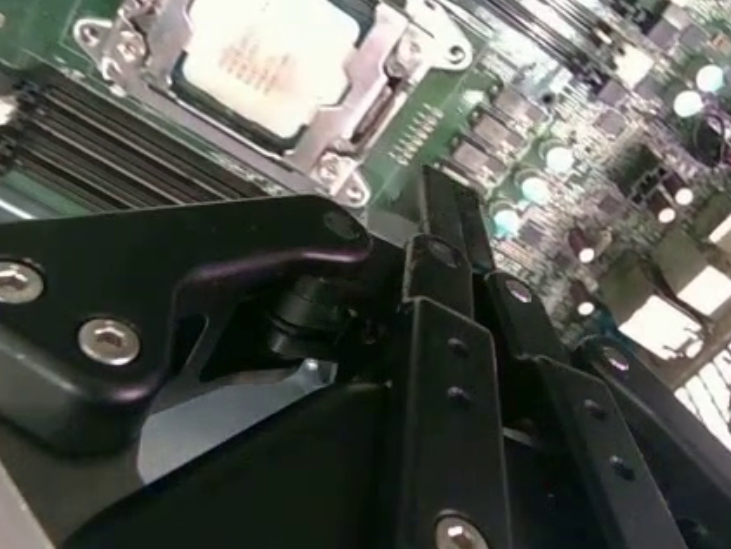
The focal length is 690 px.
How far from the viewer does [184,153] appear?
22.5 centimetres

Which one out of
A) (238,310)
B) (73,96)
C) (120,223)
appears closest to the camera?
(120,223)

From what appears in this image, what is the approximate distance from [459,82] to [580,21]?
0.040 metres

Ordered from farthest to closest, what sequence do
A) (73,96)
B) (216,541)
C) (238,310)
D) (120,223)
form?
1. (73,96)
2. (238,310)
3. (120,223)
4. (216,541)

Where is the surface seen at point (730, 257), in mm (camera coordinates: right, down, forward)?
(121, -5, 222)

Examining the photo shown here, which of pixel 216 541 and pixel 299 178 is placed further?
pixel 299 178

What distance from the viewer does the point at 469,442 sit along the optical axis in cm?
7.6

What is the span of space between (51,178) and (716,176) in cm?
22.1

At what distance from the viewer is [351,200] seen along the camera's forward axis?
234mm

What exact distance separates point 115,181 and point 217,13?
0.070 metres

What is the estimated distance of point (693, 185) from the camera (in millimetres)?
226

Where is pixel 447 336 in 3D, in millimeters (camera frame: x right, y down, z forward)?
(11, 8, 93)

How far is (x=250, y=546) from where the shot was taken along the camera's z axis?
6.3cm

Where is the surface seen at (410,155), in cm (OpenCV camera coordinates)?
(1.5, -3.9, 22.4)

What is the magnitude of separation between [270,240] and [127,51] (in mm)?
133

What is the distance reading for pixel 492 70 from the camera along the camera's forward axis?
0.208 metres

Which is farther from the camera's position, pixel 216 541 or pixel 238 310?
pixel 238 310

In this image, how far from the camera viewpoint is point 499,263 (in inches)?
9.63

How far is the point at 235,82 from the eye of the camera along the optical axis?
20.5cm

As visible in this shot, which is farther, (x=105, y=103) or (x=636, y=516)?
(x=105, y=103)

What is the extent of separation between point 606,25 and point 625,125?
35 millimetres

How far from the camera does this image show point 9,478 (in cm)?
6.5

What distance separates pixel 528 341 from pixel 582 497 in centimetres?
3.4
